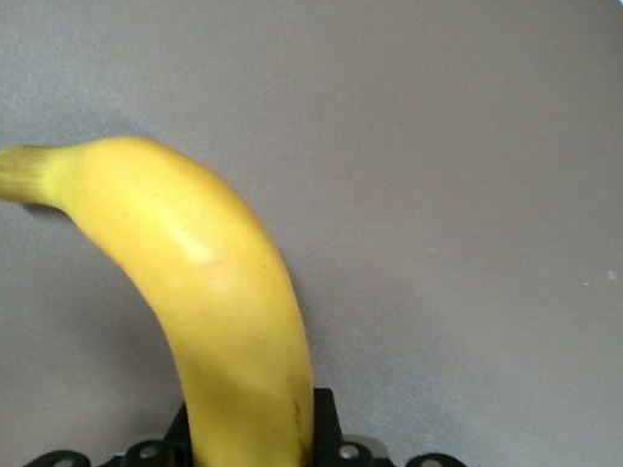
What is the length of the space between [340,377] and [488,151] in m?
0.108

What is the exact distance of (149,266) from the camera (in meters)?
0.113

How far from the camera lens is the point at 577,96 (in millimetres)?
204

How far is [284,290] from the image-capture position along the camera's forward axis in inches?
4.71

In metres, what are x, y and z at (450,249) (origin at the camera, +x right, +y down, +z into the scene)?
(0.055, 0.007, 0.191)

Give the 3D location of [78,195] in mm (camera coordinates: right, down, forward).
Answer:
(-60, -10, 119)

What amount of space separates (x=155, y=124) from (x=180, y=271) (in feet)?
0.255

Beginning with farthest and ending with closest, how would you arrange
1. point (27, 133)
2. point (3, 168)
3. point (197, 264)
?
1. point (27, 133)
2. point (3, 168)
3. point (197, 264)

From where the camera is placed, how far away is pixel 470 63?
194 millimetres

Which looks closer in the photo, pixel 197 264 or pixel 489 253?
pixel 197 264

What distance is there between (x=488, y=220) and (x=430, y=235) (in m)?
0.026

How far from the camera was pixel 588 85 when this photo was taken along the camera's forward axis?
205 millimetres

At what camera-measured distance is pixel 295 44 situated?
0.587 feet

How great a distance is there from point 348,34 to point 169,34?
0.219ft

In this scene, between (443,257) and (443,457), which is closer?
(443,457)

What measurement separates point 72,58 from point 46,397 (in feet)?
0.386

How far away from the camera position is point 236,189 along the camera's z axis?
173 mm

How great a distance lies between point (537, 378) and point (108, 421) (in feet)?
0.558

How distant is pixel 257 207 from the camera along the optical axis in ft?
0.572

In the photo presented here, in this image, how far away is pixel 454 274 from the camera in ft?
0.626

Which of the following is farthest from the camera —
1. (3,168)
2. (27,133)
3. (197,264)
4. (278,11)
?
(278,11)

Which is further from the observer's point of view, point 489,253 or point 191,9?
point 489,253

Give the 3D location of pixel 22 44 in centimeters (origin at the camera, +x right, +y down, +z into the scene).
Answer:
(-9.8, -6.4, 15.7)
